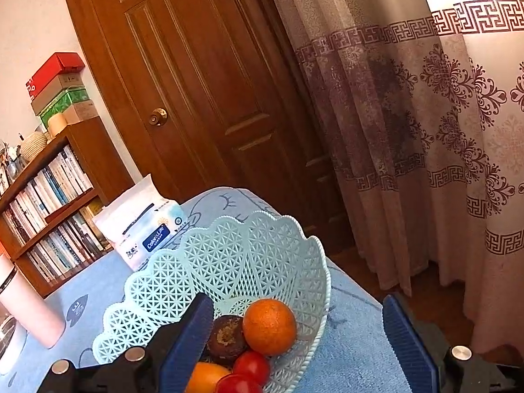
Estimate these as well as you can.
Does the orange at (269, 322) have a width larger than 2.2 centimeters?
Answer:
Yep
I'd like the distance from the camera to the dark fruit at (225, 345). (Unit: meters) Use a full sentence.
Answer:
The distance between the lens and the dark fruit at (225, 345) is 0.187 meters.
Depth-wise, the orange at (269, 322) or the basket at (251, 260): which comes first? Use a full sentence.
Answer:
In the depth comparison of the orange at (269, 322) and the basket at (251, 260), the closer one is the orange.
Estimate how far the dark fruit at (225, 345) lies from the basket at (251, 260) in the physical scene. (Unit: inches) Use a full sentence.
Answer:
The Euclidean distance from the basket at (251, 260) to the dark fruit at (225, 345) measures 3.7 inches.
